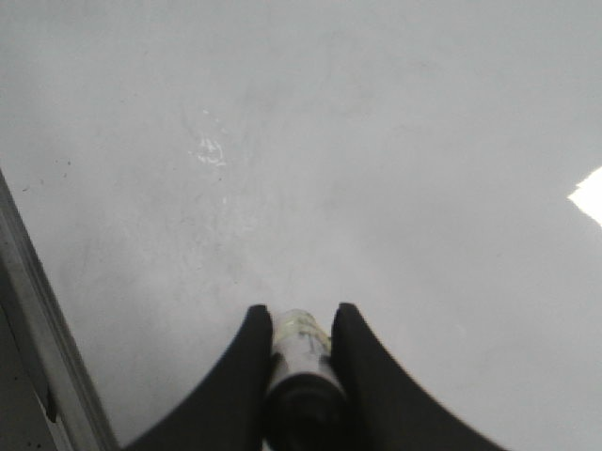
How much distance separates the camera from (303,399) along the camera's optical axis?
0.08 metres

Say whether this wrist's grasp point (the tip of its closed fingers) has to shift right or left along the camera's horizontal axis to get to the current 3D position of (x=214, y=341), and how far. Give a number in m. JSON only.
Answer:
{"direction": "left", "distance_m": 0.044}

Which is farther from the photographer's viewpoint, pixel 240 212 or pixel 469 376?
pixel 240 212

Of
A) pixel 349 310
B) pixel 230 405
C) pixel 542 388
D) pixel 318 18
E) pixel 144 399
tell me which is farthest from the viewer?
pixel 318 18

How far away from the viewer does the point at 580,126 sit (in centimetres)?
19.9

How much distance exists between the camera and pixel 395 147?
221mm

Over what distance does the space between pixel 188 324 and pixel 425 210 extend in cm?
12.7

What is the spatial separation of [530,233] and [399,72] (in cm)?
9.8

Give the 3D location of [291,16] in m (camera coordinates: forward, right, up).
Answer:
(0.255, -0.007, 0.110)

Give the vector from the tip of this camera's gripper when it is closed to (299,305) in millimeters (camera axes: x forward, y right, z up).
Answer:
(99, -3, -11)

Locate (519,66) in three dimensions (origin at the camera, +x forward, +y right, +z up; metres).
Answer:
(0.213, 0.098, 0.068)

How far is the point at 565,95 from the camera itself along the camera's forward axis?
0.668ft

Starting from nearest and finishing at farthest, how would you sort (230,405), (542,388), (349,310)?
(230,405) < (349,310) < (542,388)

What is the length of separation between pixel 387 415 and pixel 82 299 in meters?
0.22

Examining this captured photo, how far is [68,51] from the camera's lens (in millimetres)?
297

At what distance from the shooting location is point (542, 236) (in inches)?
7.62

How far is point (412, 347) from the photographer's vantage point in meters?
0.20

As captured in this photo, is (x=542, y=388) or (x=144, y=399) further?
(x=144, y=399)

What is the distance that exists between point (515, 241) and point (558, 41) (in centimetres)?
9.4

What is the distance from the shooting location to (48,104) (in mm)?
290

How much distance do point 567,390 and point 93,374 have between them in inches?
8.52

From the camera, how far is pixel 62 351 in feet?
0.79

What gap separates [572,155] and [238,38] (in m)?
0.18

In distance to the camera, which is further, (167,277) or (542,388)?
(167,277)

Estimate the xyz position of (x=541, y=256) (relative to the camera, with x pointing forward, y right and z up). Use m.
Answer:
(0.192, 0.098, -0.017)

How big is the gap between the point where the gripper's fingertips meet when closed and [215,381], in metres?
0.04

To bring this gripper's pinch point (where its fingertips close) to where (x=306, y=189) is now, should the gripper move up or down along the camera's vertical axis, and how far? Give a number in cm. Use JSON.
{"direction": "up", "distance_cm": 4.5}
